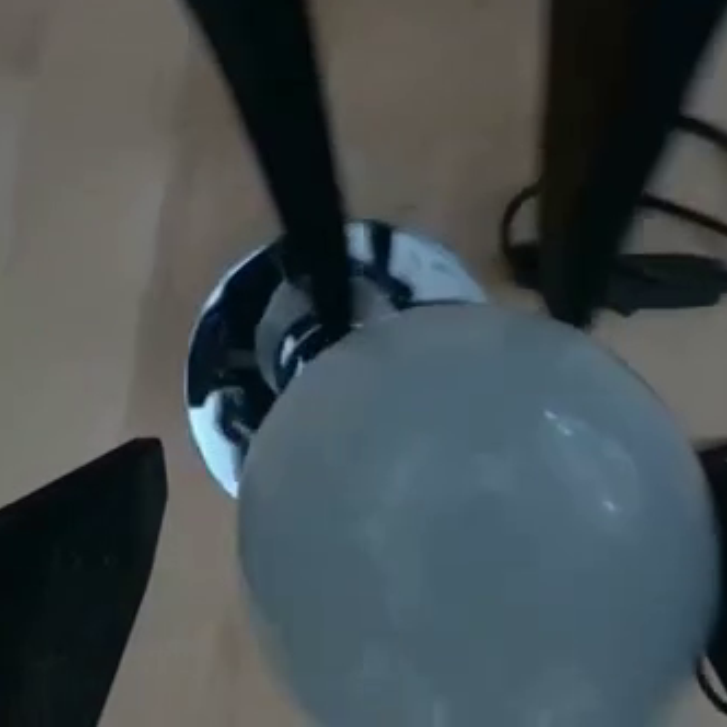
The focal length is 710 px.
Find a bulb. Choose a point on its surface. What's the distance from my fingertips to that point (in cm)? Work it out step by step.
Where the fingertips would meet: pixel (399, 457), depth ≈ 10.9 cm
Bulb: pixel (476, 541), depth ≈ 7.4 cm
Ahead = object depth − fingertip depth = 7.4 − 10.9 = -3.5 cm
Right of the fingertips ≈ 0.5 cm
Down from the fingertips ≈ 0.3 cm
Straight-line distance = √(ahead² + right² + down²) = √((-3.5)² + 0.5² + 0.3²) = 3.5 cm
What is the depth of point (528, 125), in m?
0.23
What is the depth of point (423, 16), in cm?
21.9
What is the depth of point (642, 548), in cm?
7.4
